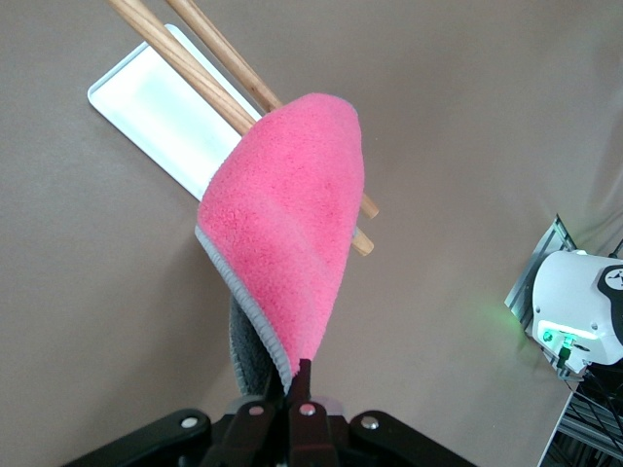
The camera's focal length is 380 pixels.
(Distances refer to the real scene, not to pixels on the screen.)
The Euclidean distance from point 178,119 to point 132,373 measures 23.6 cm.
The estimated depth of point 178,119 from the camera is 35.1 cm.
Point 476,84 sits 54.0 cm from the camera.
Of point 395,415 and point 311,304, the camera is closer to point 311,304.
